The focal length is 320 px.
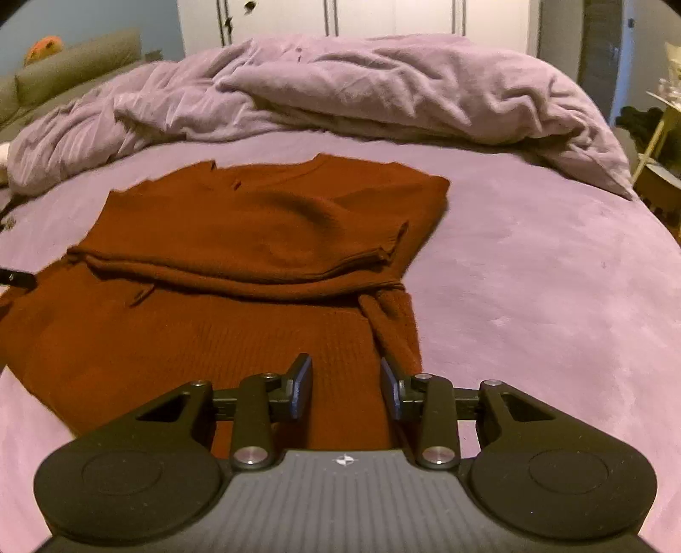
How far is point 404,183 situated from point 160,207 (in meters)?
0.304

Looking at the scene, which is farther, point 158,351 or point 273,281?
point 273,281

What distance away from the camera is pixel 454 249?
0.869 feet

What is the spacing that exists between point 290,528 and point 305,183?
353 mm

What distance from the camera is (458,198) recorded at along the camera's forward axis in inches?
12.72

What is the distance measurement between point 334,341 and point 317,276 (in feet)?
0.192

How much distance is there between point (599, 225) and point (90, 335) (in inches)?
20.77

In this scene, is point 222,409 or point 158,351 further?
point 158,351

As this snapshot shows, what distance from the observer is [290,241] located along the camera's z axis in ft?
0.893

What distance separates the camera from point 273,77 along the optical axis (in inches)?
19.42

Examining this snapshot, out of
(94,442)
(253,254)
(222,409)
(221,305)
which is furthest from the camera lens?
(253,254)

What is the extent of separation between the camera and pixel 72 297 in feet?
0.785

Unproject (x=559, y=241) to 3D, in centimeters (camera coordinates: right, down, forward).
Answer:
(21.3, -4.6, 26.2)

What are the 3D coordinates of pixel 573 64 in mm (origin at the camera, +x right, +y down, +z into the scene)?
(2525, -2467, 2142)

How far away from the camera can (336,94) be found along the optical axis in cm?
45.8

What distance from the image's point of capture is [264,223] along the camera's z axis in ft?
0.970

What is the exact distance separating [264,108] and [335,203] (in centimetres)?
40.5

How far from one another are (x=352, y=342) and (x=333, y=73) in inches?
19.04

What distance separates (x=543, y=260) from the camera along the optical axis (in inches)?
9.68

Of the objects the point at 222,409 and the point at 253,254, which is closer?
the point at 222,409

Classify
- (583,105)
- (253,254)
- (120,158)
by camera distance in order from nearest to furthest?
(253,254)
(583,105)
(120,158)

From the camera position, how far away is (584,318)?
0.639 feet

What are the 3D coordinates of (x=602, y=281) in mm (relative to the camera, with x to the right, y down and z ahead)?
(234, -6, 220)
